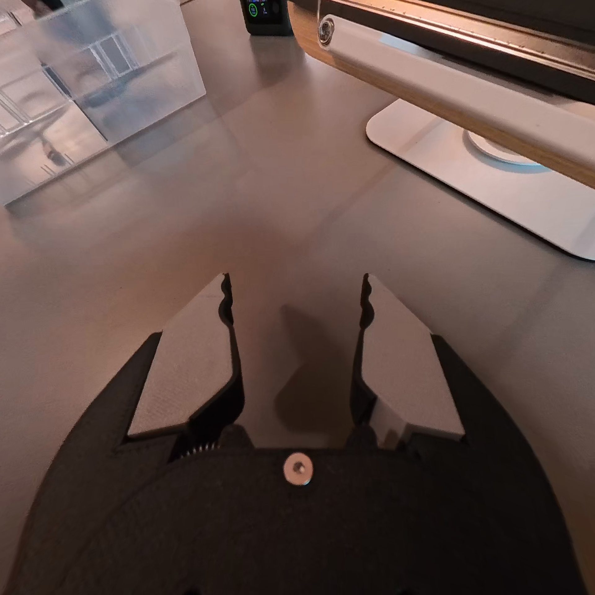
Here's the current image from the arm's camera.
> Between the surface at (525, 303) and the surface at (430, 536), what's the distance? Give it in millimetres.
My estimate is 174 mm.
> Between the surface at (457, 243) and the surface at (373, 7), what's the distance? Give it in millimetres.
My estimate is 151 mm.
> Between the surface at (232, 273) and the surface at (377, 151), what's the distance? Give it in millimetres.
My estimate is 177 mm.
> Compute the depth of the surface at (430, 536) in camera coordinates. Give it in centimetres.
Its depth is about 4.1 cm.
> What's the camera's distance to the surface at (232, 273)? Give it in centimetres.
I'd estimate 19.9 cm.
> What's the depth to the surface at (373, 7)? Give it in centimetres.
The surface at (373, 7) sits about 14.1 cm away.
